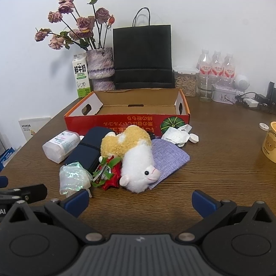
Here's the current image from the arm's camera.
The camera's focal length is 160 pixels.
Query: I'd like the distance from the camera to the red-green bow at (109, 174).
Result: 0.262 m
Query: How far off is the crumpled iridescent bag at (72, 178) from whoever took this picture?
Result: 0.235 m
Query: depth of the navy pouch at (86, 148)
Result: 0.323 m
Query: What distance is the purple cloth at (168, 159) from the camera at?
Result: 0.289 m
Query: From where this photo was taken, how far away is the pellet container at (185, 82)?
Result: 0.637 m
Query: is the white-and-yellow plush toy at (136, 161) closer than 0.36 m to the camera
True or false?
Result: true
